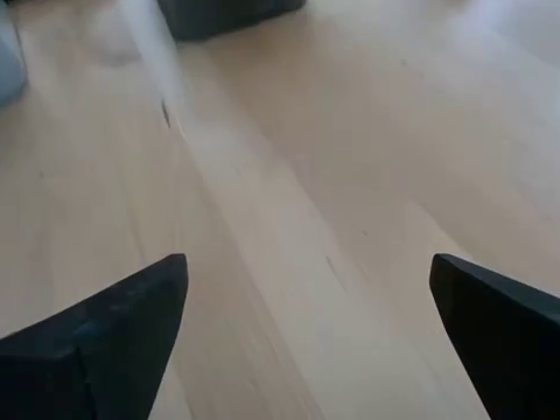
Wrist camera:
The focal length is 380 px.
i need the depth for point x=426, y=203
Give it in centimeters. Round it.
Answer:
20
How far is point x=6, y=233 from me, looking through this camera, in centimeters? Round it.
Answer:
22
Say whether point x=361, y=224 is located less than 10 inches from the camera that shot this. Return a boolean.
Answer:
true
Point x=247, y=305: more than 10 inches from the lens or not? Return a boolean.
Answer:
false
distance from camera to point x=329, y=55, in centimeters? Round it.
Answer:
29
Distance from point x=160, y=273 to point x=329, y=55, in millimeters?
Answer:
243
